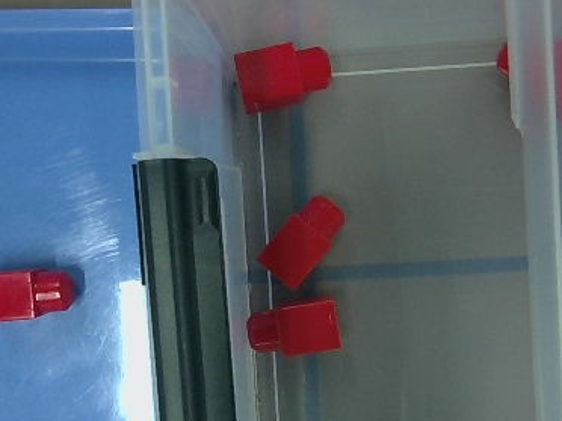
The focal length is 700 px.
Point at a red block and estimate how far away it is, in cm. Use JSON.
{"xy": [302, 326], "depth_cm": 42.6}
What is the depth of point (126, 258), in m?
0.470
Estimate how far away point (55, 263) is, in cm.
47.2
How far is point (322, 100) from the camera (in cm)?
45.8
